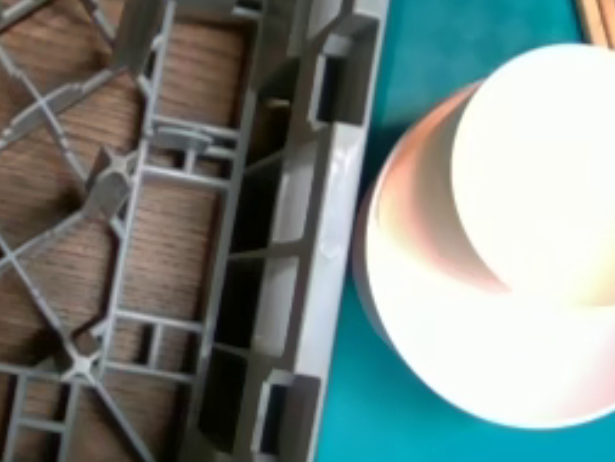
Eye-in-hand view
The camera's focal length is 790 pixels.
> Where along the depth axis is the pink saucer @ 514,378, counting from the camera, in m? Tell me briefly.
The camera is separated from the pink saucer @ 514,378 by 0.290 meters.
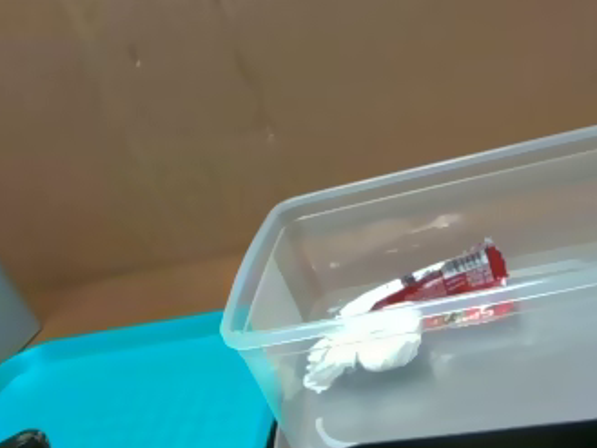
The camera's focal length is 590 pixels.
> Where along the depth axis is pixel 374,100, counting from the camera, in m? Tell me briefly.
The camera is separated from pixel 374,100 by 0.578 meters.
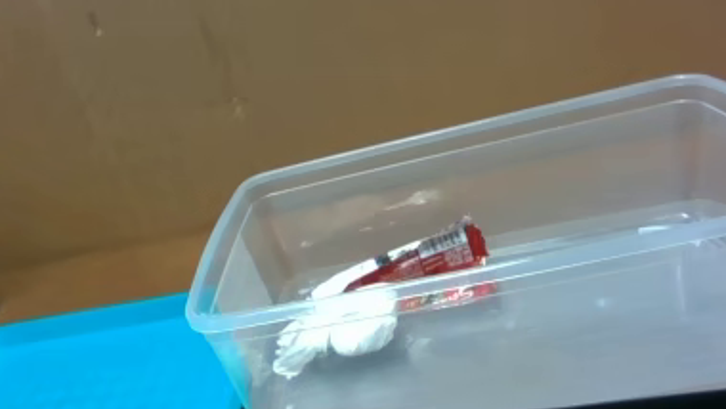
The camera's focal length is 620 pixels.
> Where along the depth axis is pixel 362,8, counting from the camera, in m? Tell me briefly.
The camera is separated from pixel 362,8 by 0.557 meters.
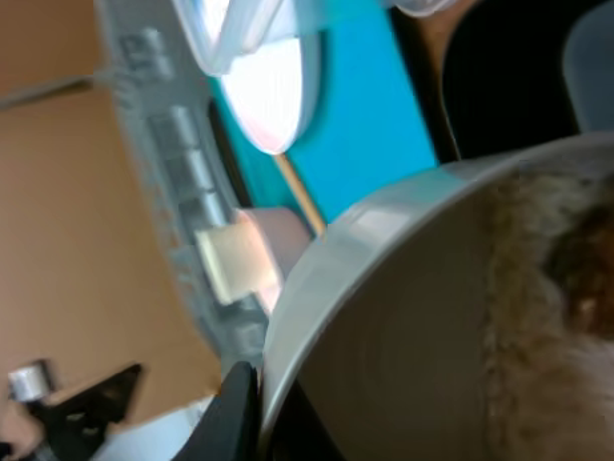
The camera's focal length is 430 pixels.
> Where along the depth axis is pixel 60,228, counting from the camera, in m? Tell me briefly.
The camera is separated from pixel 60,228 by 0.947 meters.
